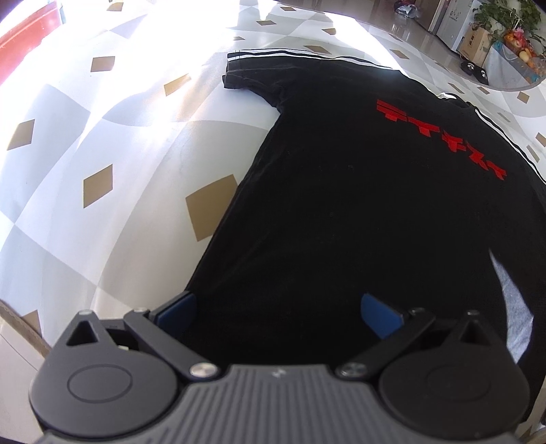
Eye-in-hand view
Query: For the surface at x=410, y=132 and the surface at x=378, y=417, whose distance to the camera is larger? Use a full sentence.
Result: Of the surface at x=410, y=132 and the surface at x=378, y=417, the more remote from the camera is the surface at x=410, y=132.
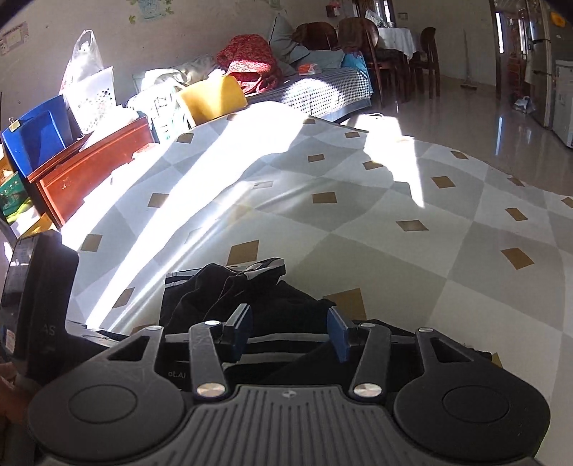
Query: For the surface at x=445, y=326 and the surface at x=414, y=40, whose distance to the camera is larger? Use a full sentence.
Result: Of the surface at x=445, y=326 and the surface at x=414, y=40, the more remote from the camera is the surface at x=414, y=40.
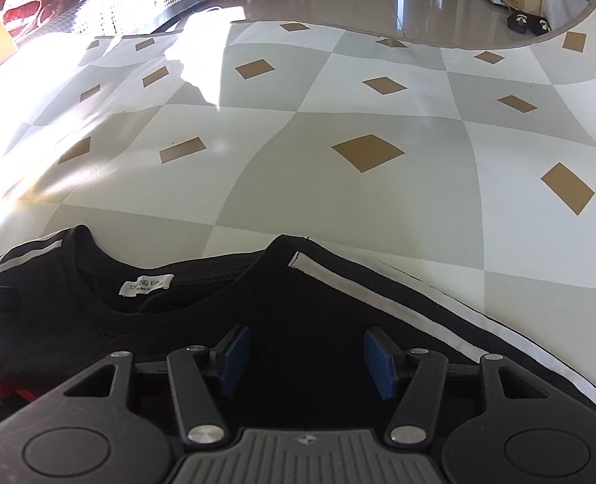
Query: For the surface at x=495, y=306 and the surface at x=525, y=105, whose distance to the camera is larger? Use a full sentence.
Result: Of the surface at x=495, y=306 and the surface at x=525, y=105, the more remote from the camera is the surface at x=525, y=105.
